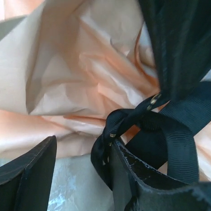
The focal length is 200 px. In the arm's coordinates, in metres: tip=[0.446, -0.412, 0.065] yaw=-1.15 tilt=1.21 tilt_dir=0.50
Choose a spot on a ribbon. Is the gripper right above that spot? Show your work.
Ribbon: at (168, 131)
Where the gripper would land: (92, 149)
Gap right in the image ≈ 0.060 m
Gap up in the image ≈ 0.000 m
Image right, in the arm's axes = (cos(yaw), sin(yaw)) = (cos(-1.15), sin(-1.15)) = (0.408, -0.913)
Image up, in the arm's axes = (-sin(yaw), cos(yaw)) = (0.913, 0.408)
Move = gap right × image right + gap up × image up = 0.060 × (0.408, -0.913) + 0.000 × (0.913, 0.408) = (0.024, -0.055) m
Goal = tip + move = (0.446, -0.412) + (0.024, -0.055) = (0.470, -0.467) m
Length of the move = √(0.024² + (-0.055)²) = 0.060 m
Lined up (within 0.02 m)? 0.060 ≥ 0.02, so no
